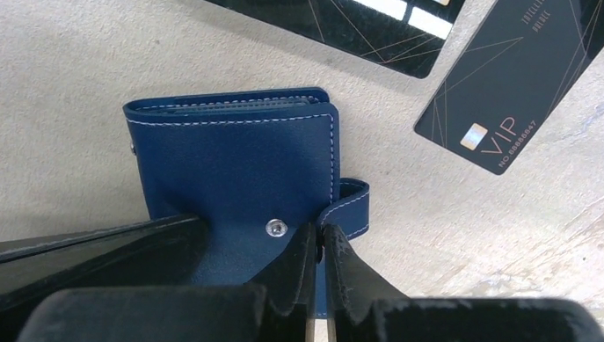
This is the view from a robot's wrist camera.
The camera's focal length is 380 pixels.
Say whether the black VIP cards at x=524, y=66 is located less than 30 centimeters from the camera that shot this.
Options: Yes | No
Yes
